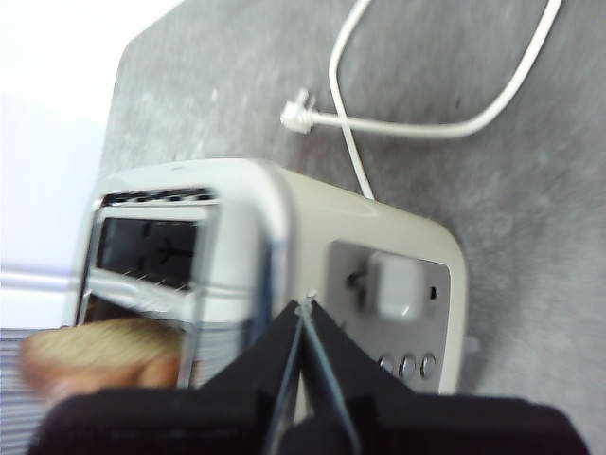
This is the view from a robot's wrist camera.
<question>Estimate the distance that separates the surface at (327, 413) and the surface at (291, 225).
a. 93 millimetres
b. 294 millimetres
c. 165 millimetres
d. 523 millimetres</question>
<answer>a. 93 millimetres</answer>
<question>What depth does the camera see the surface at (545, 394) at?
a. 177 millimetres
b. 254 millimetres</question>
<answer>b. 254 millimetres</answer>
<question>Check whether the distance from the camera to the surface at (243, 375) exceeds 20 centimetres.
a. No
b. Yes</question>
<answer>a. No</answer>
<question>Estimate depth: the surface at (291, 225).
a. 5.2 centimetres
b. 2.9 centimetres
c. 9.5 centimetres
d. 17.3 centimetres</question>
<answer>d. 17.3 centimetres</answer>
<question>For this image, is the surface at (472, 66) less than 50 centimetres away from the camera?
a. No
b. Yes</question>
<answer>b. Yes</answer>
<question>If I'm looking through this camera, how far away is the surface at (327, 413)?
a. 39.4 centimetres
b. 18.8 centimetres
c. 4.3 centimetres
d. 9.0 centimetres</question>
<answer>d. 9.0 centimetres</answer>
